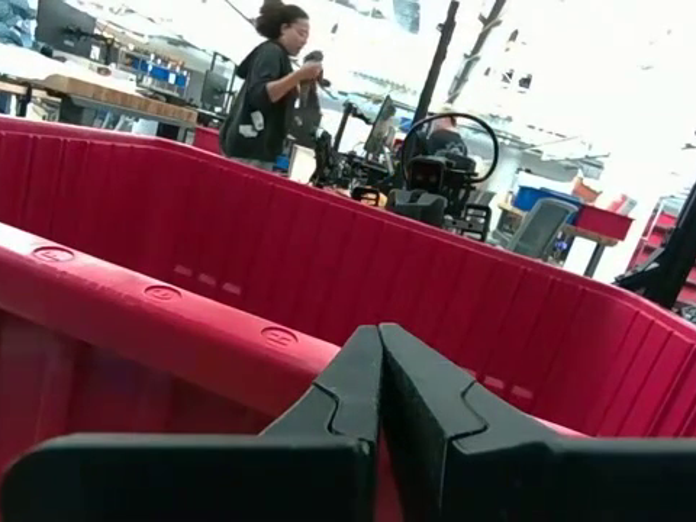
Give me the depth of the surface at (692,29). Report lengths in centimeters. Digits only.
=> 375
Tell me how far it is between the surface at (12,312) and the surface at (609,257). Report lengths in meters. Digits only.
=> 4.44
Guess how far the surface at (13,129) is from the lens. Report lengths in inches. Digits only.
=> 9
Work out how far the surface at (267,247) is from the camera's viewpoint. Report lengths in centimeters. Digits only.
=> 36
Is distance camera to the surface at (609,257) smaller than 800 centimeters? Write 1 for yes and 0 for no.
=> 1
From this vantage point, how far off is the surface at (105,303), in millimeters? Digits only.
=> 113
